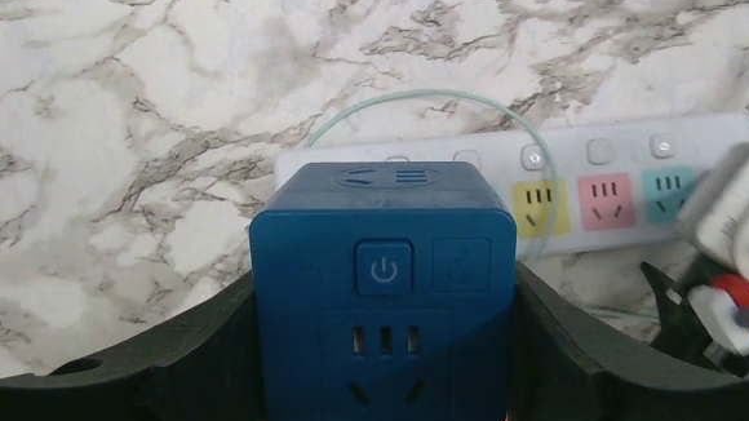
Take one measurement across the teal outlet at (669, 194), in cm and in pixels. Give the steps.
True size ≈ 3.5 cm
Edges: (667, 167), (672, 223)
Apparent size = √((672 − 667)² + (223 − 167)²) = 56 px
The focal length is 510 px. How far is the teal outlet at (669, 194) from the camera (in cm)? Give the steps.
Distance = focal length × true size / apparent size = 510 × 3.5 / 56 = 31.9 cm
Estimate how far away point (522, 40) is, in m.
0.348
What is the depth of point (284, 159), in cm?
32.8
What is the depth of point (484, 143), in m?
0.309
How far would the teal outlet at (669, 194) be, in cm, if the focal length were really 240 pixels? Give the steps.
Distance = focal length × true size / apparent size = 240 × 3.5 / 56 = 15.0 cm
